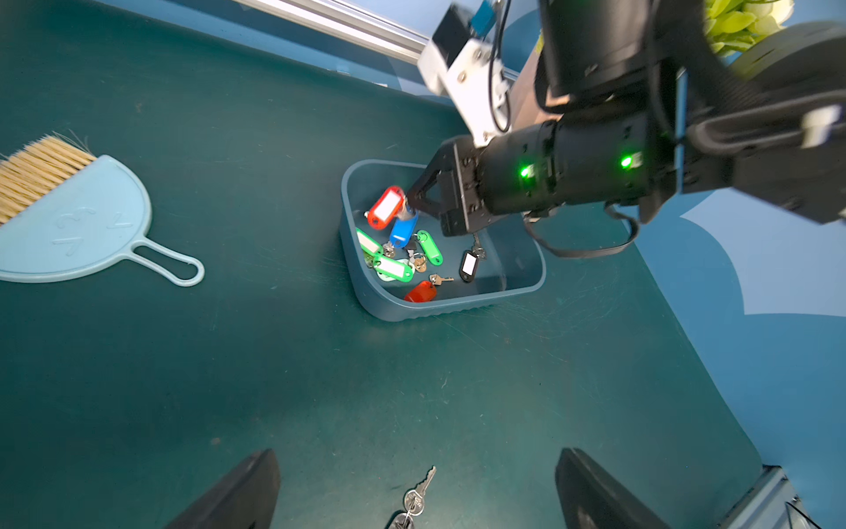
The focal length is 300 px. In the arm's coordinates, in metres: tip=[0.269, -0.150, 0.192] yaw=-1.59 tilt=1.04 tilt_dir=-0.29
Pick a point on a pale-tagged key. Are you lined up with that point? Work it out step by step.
Pale-tagged key: at (412, 500)
Where the gripper would land if lowered straight down: (324, 456)
Offset right in the picture ≈ 0.079 m
Offset up in the picture ≈ -0.031 m
Picture right, in the arm's axes = (cos(yaw), sin(yaw)) = (cos(-1.59), sin(-1.59)) = (-0.019, -1.000)
Picture up, in the arm's axes = (-sin(yaw), cos(yaw)) = (1.000, -0.019)
Move = offset right * picture right + offset up * picture up = 0.079 * (-0.019, -1.000) + (-0.031) * (1.000, -0.019) = (-0.033, -0.078) m
Target = tip + move = (0.269, -0.150) + (-0.033, -0.078) = (0.236, -0.228) m
Length of the move = sqrt((-0.033)^2 + (-0.078)^2) = 0.085 m
Lined up (within 0.02 m)? 0.085 >= 0.02, so no
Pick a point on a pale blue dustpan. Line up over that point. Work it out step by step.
Pale blue dustpan: at (83, 226)
Where the gripper would land if lowered straight down: (324, 456)
Offset right in the picture ≈ -0.206 m
Offset up in the picture ≈ 0.146 m
Picture right, in the arm's axes = (cos(yaw), sin(yaw)) = (cos(-1.59), sin(-1.59)) = (-0.019, -1.000)
Picture up, in the arm's axes = (-sin(yaw), cos(yaw)) = (1.000, -0.019)
Move = offset right * picture right + offset up * picture up = -0.206 * (-0.019, -1.000) + 0.146 * (1.000, -0.019) = (0.150, 0.203) m
Target = tip + move = (0.269, -0.150) + (0.150, 0.203) = (0.419, 0.053) m
Length of the move = sqrt(0.150^2 + 0.203^2) = 0.252 m
Lined up before moving (within 0.02 m)? 0.252 >= 0.02, so no
